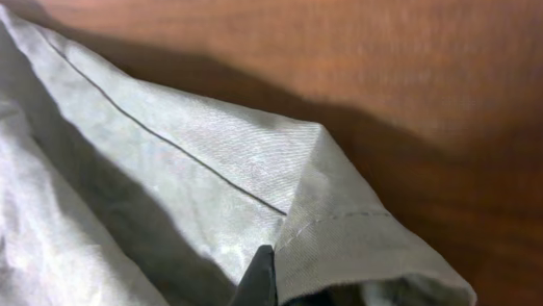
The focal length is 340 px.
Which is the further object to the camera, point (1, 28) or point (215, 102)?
point (1, 28)

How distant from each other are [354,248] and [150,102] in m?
0.111

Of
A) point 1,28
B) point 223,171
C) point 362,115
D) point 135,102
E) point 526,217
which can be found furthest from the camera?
point 1,28

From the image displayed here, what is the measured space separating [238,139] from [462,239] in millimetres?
79

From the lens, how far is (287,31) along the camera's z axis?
127 millimetres

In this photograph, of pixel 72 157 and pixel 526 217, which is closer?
pixel 526 217

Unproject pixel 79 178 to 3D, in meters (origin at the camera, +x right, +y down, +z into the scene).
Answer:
(-0.106, 0.014, 0.189)

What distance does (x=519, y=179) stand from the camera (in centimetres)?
8.4

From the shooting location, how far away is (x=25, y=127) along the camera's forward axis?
204 mm

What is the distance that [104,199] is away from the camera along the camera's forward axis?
7.00 inches

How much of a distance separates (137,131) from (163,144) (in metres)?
0.020

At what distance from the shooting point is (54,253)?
16.5 centimetres

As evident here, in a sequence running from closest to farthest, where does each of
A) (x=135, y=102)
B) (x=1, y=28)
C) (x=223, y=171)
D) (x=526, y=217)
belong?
(x=526, y=217) → (x=223, y=171) → (x=135, y=102) → (x=1, y=28)

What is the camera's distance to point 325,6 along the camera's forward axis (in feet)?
0.390

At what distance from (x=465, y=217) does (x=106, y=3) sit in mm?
215

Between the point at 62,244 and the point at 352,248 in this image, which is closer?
the point at 352,248

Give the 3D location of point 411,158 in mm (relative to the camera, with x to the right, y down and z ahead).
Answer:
(42, 2, 99)

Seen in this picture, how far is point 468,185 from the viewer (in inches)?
3.57

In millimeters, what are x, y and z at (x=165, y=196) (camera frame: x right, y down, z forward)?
(-47, 19, 153)

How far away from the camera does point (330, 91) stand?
11.6 cm

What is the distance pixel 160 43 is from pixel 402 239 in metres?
0.143

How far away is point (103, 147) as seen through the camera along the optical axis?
0.589 ft

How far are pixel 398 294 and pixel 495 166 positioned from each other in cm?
4.5
